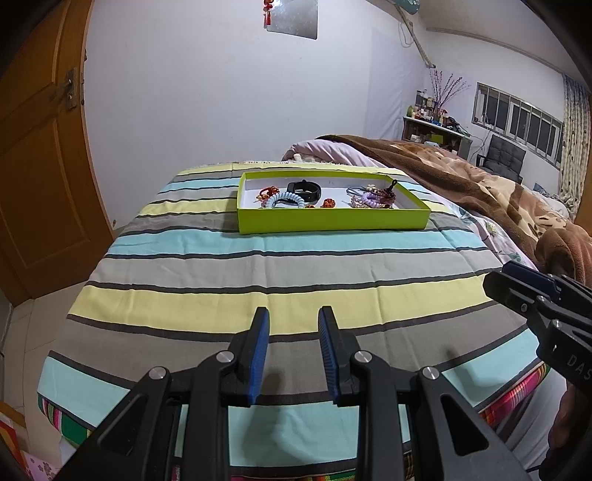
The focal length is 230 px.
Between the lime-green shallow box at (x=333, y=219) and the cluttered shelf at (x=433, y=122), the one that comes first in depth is the lime-green shallow box.
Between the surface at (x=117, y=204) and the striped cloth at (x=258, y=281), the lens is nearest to the striped cloth at (x=258, y=281).
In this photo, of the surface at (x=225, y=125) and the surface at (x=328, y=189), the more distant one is the surface at (x=225, y=125).
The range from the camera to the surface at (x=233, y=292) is 0.202 m.
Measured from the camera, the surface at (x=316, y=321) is 0.180 m away.
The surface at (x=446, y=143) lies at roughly 1.824 m from the camera.
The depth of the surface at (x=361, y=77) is 1.400 m.
